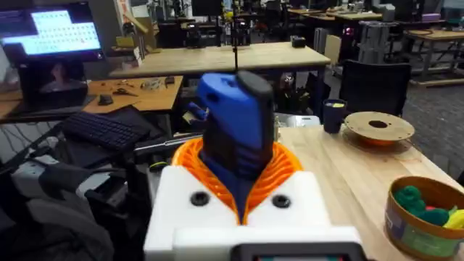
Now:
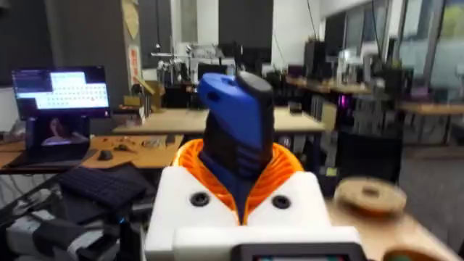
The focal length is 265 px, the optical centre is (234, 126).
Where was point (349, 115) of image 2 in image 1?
[355, 43]
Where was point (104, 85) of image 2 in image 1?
[91, 24]
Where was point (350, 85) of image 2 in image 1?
[357, 12]
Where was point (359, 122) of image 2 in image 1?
[365, 49]
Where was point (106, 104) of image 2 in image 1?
[98, 46]
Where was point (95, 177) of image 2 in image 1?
[97, 122]
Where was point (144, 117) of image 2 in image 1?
[140, 59]
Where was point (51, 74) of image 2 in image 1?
[33, 14]
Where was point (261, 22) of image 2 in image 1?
out of view
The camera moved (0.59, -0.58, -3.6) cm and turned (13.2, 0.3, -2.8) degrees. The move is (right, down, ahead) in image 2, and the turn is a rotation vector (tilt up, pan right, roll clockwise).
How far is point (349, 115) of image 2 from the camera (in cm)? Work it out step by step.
In image 1: (355, 43)
Lens distortion: small
Corrected for the turn = (355, 43) rotated by (-13.2, -0.3, 2.8) degrees = (351, 112)
Disparity in y = 112 - 115 = -3 px, too small to triangulate
Depth ~ 437.4 cm
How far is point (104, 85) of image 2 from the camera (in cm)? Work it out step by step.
In image 1: (91, 24)
Lens distortion: small
Corrected for the turn = (91, 24) rotated by (-13.2, -0.3, 2.8) degrees = (101, 83)
Disparity in x = 101 - 104 = -3 px, too small to triangulate
Depth ~ 186.5 cm
